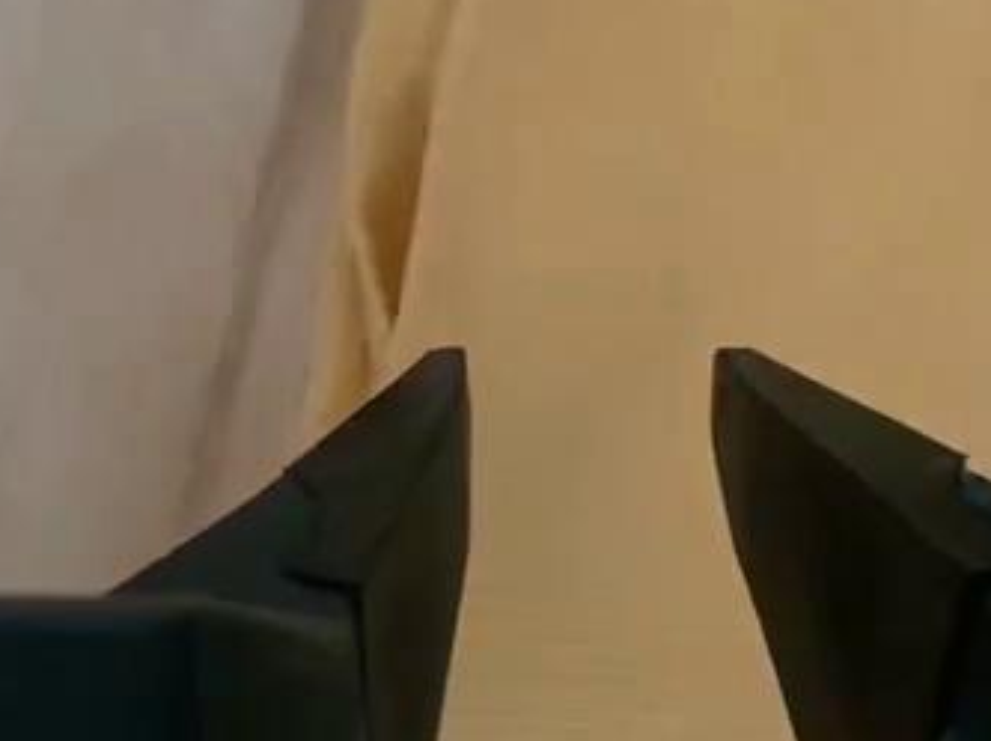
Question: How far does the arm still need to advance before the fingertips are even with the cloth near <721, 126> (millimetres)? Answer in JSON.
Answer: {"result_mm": 132}

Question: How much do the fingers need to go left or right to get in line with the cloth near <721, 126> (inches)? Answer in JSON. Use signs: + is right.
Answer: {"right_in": 1.7}

